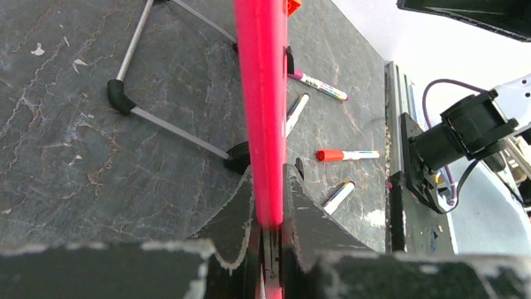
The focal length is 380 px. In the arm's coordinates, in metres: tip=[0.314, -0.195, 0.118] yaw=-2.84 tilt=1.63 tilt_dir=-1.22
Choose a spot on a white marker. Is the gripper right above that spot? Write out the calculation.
White marker: pixel (294, 114)
Where the gripper would land: (142, 267)
Offset right in the image ≈ 0.124 m
Offset up in the image ≈ 0.201 m
Image right, in the arm's axes = (cos(yaw), sin(yaw)) = (cos(-2.84), sin(-2.84)) = (-0.955, -0.297)
Image up, in the arm's axes = (-sin(yaw), cos(yaw)) = (0.297, -0.955)
Move = offset right × image right + offset up × image up = 0.124 × (-0.955, -0.297) + 0.201 × (0.297, -0.955) = (-0.059, -0.229) m
New position = tip + move = (0.314, -0.195) + (-0.059, -0.229) = (0.255, -0.424) m
Length of the move = √((-0.059)² + (-0.229)²) = 0.236 m
Lined up (within 0.02 m)? 0.236 ≥ 0.02, so no
